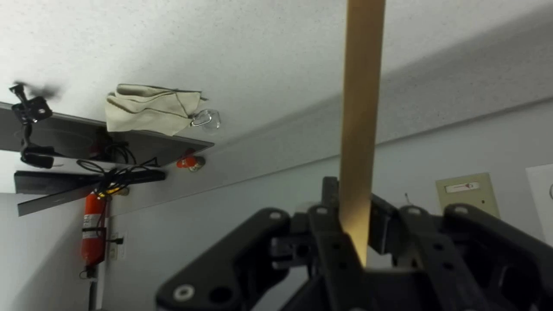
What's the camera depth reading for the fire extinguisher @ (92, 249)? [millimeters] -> around 1226 millimetres
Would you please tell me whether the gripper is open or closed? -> The gripper looks closed around a long, tan strip.
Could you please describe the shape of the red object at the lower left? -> It is shaped like an upright cylinder.
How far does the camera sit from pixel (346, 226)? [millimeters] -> around 129 millimetres
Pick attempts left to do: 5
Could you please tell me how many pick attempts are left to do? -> There are 5 pick attempts left to do.
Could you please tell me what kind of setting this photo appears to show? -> Indoors, in a room
